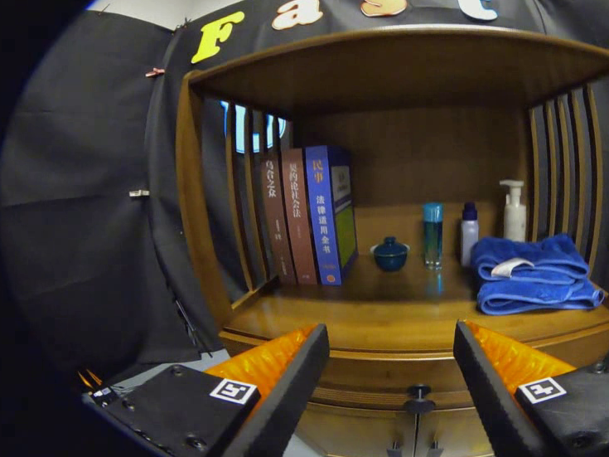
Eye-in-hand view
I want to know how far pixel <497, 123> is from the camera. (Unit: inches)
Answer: ~16.8in
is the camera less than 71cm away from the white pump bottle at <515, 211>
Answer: yes
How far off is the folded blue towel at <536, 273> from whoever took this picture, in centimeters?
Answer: ~24.6cm
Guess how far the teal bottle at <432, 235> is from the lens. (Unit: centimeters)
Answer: ~46.9cm
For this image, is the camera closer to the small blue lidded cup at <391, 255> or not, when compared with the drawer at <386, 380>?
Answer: no
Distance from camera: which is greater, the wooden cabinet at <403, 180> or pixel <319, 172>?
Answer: the wooden cabinet at <403, 180>
